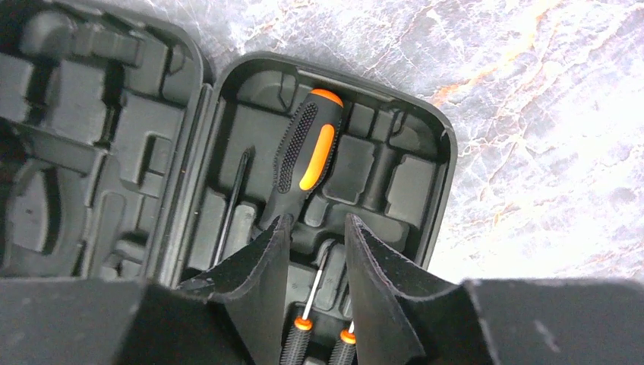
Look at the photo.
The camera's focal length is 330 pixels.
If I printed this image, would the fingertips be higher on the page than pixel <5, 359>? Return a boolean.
true
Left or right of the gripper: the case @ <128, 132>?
left
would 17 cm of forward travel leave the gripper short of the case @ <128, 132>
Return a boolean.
false
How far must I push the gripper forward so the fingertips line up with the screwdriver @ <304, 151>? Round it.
approximately 5 cm
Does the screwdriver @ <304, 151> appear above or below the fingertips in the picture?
above
